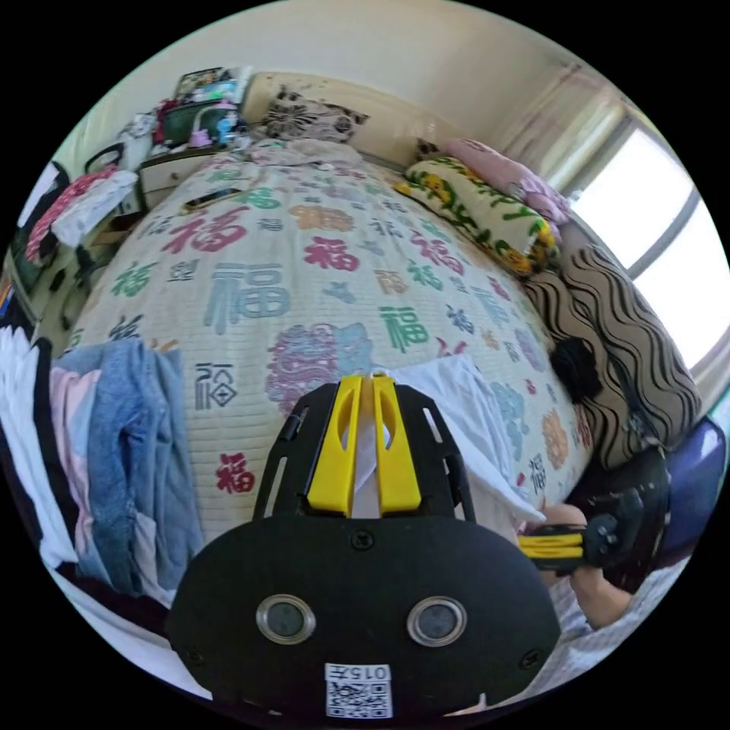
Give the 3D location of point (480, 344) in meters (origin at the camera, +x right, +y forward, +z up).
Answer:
(0.356, 0.621, 0.088)

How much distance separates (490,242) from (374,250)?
3.236 feet

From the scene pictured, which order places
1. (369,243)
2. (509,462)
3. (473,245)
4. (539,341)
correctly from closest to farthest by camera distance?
(509,462)
(369,243)
(539,341)
(473,245)

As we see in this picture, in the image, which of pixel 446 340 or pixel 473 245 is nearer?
pixel 446 340

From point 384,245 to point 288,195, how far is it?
0.483 meters

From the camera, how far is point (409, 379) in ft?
1.485

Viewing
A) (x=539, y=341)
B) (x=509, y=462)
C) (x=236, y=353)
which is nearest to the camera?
(x=236, y=353)

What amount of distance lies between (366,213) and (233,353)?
2.678ft

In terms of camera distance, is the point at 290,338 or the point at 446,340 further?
the point at 446,340

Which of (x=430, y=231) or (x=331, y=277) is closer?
(x=331, y=277)

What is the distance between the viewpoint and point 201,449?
26.1 cm

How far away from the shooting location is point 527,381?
0.658 meters

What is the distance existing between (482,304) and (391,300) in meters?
0.445

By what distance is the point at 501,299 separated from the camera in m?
0.880

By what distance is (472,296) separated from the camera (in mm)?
749

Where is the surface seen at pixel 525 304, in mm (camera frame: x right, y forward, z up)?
(949, 1050, 406)

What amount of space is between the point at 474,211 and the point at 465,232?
155 millimetres

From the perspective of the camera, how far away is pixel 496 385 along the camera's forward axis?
0.567 m

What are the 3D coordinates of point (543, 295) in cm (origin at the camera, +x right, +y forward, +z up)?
(114.5, 107.0, 50.1)

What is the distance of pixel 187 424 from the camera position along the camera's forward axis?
265 mm

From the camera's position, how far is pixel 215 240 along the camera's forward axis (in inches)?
17.17

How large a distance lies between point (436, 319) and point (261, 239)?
1.832 ft

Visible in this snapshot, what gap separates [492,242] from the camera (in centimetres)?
108.2
